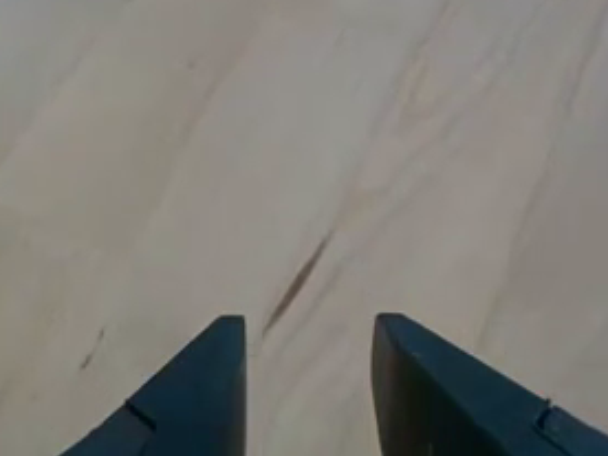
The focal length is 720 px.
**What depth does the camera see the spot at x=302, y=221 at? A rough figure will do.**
18 centimetres

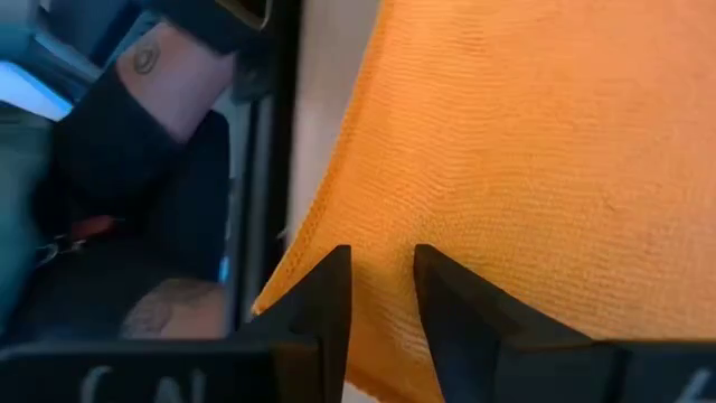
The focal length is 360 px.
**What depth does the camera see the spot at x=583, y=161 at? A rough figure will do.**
9 centimetres

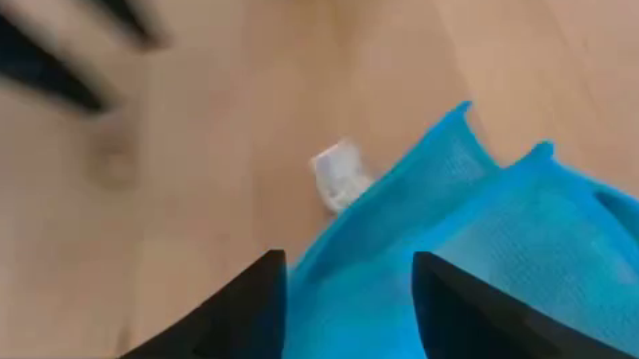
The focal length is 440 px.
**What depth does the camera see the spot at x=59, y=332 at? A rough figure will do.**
15 centimetres

